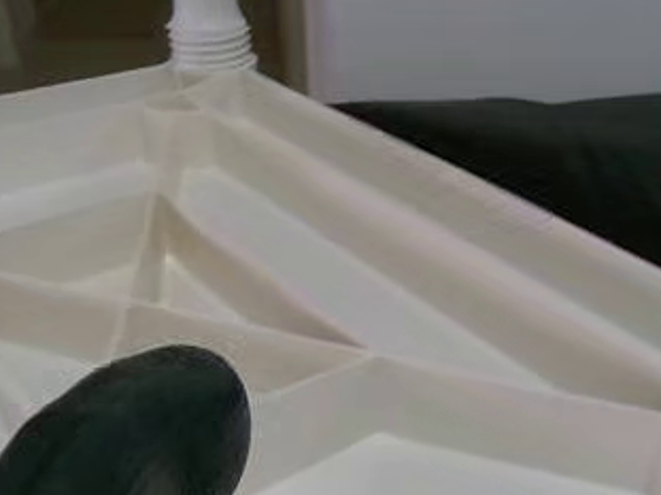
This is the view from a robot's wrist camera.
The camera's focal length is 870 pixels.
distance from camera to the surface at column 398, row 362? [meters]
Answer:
0.268 m.
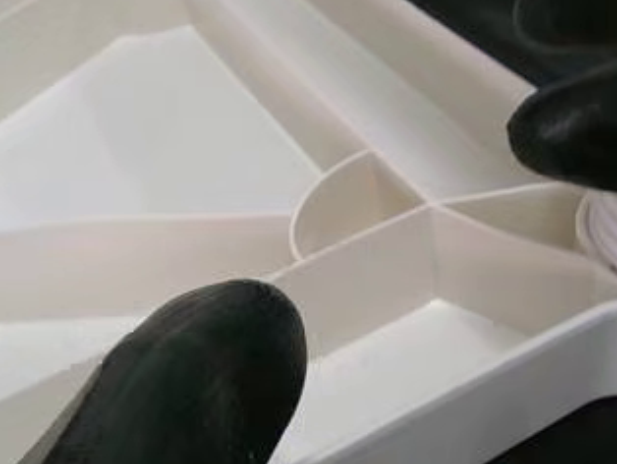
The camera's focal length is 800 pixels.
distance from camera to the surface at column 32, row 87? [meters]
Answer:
0.354 m.
